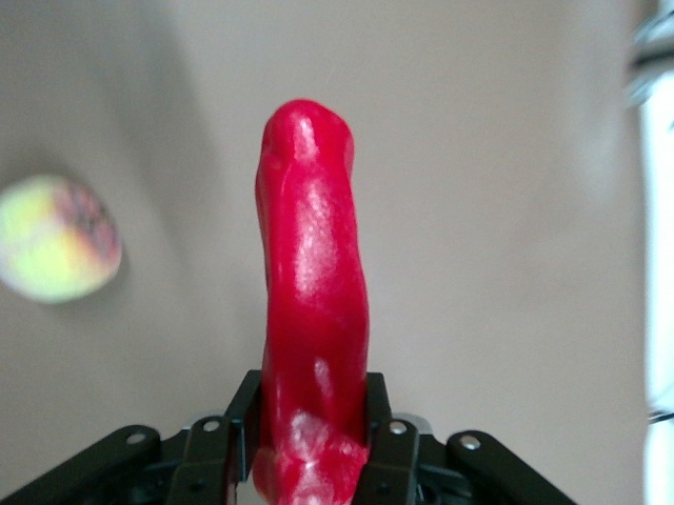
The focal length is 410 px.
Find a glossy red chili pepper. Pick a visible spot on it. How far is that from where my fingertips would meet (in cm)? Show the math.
Where the fingertips would meet: pixel (314, 411), depth ≈ 16.4 cm
Glossy red chili pepper: pixel (312, 457), depth ≈ 12.6 cm
Ahead = object depth − fingertip depth = 12.6 − 16.4 = -3.8 cm
Right of the fingertips ≈ 0.2 cm
Down from the fingertips ≈ 0.0 cm
Distance = √(ahead² + right² + down²) = √((-3.8)² + 0.2² + 0.0²) = 3.8 cm
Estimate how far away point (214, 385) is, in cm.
37.3
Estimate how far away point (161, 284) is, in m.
0.337
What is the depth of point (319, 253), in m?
0.120
